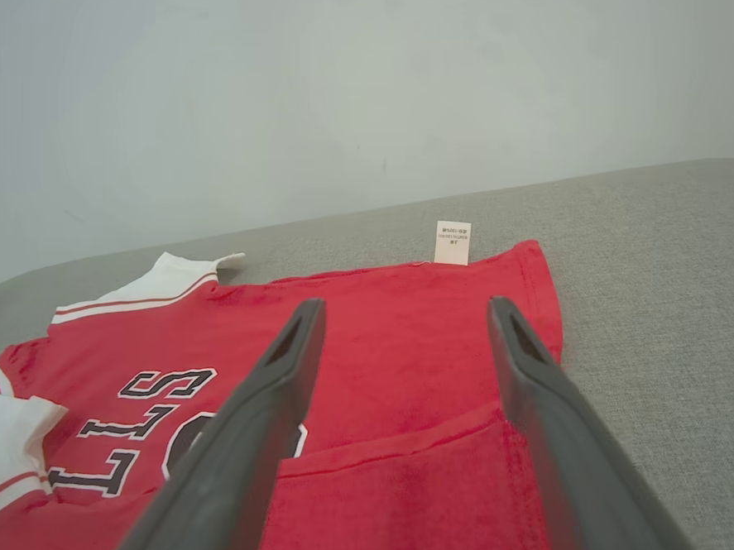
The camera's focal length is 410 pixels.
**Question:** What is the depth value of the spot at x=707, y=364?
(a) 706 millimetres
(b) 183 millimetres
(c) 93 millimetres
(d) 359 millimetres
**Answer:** (b) 183 millimetres

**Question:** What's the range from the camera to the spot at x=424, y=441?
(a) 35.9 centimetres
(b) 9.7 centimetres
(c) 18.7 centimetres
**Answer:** (c) 18.7 centimetres

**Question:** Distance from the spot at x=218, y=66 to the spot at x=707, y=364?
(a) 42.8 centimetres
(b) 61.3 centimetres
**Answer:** (b) 61.3 centimetres

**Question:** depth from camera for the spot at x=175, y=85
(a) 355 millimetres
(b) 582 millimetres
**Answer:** (b) 582 millimetres

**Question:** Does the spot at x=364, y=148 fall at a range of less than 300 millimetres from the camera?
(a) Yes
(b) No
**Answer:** (b) No

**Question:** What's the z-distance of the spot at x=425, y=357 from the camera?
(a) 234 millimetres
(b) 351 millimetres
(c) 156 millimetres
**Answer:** (a) 234 millimetres

